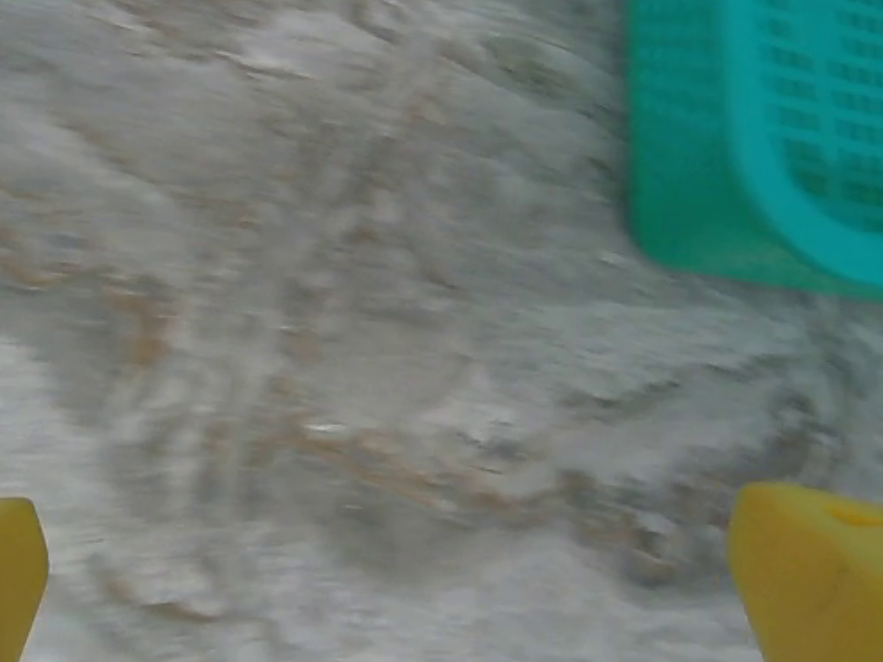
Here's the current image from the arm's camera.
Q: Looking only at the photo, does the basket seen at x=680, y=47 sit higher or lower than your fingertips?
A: higher
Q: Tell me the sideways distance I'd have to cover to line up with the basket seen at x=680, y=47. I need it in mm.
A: 102 right
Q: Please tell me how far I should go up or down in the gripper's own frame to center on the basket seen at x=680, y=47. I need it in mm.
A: 37 up
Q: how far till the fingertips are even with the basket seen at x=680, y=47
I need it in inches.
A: 6.9
